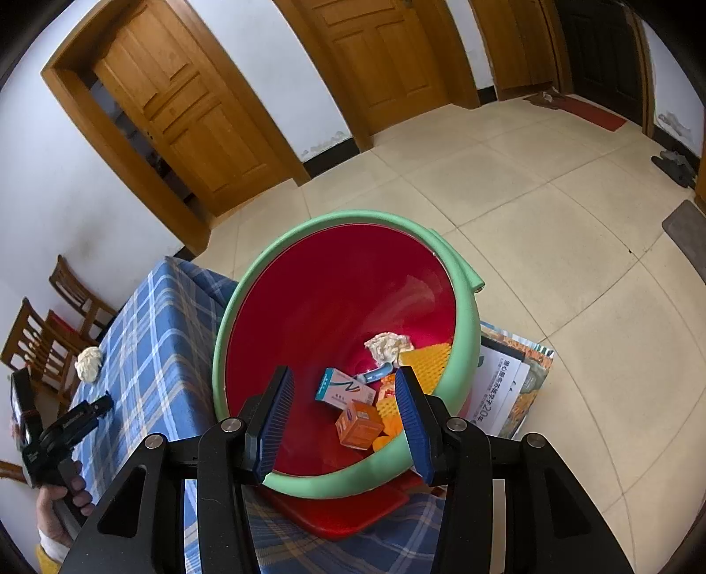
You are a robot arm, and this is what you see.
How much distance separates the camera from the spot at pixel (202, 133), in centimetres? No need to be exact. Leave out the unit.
139

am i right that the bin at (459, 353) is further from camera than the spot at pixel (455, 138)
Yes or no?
no

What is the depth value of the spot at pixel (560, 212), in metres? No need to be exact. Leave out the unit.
0.72

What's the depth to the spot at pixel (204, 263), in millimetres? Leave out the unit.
1611

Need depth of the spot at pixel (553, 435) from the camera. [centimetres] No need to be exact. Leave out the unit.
42

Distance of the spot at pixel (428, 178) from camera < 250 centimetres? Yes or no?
yes

